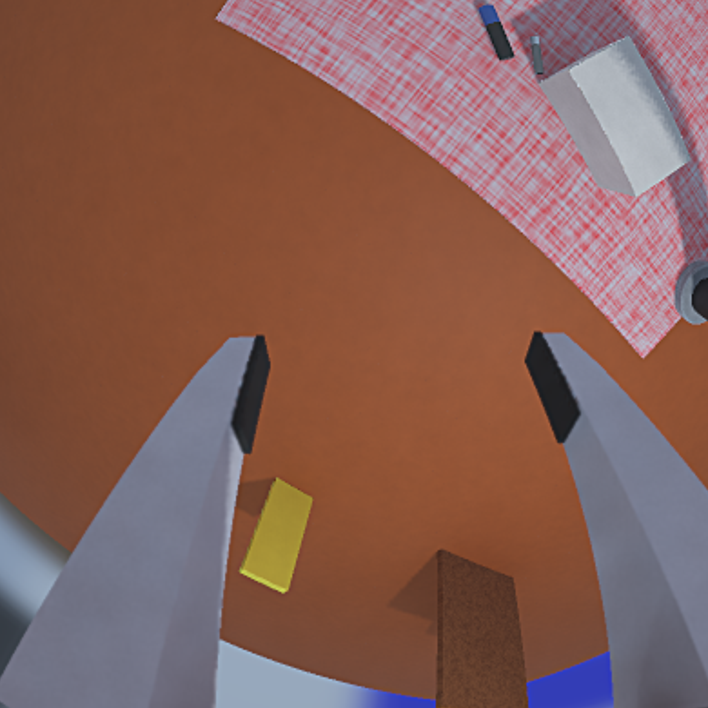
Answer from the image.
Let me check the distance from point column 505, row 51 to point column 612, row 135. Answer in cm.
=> 14
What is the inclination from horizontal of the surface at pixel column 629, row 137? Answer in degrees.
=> 0
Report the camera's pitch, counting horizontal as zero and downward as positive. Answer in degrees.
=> 60
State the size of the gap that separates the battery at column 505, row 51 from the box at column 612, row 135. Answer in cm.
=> 4
